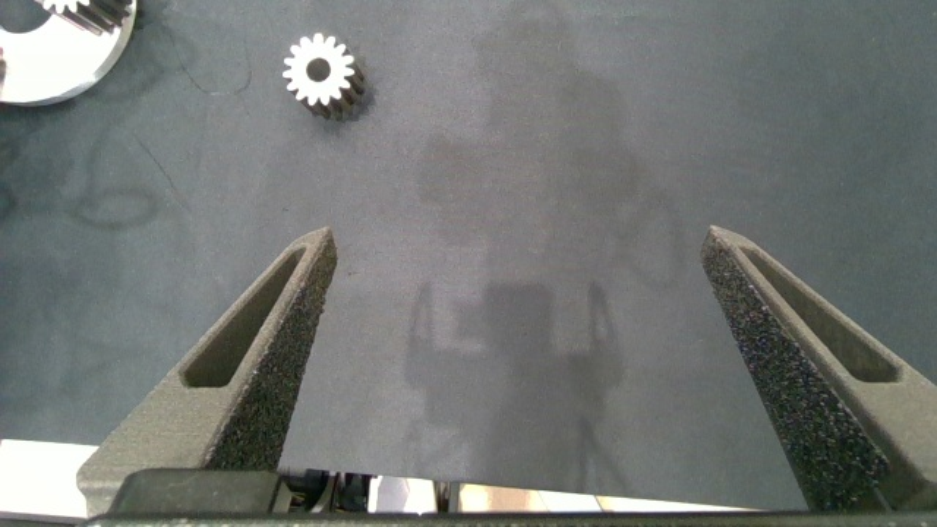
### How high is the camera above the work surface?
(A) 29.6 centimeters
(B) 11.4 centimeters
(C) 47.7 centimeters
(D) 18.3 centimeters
A

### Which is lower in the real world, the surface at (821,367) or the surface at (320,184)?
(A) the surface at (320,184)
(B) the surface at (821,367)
A

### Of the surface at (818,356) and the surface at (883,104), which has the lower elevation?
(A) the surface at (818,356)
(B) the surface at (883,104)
B

